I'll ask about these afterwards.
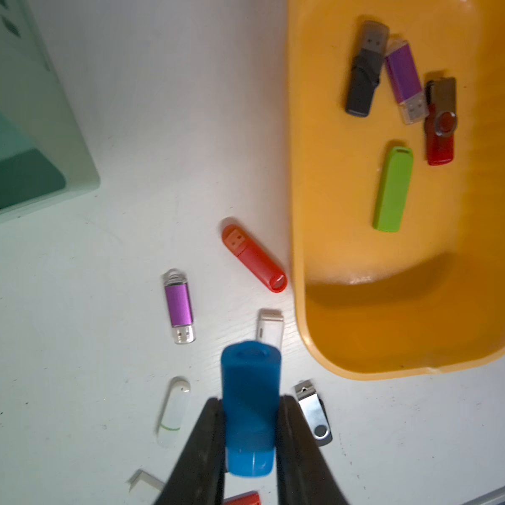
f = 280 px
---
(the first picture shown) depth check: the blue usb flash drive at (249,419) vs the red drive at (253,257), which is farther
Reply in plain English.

The red drive is further away.

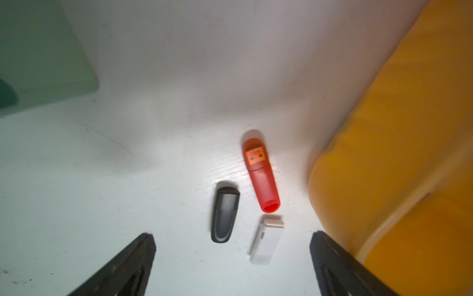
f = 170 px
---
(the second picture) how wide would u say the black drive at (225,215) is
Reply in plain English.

Roughly 19mm.

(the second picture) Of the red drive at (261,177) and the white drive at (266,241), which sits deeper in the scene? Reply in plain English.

Looks like the white drive.

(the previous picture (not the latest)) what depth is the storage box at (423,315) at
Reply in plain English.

235mm, roughly.

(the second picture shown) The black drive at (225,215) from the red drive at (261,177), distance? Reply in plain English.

Close to 44mm.

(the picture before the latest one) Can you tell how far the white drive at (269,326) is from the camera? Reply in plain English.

About 227mm from the camera.

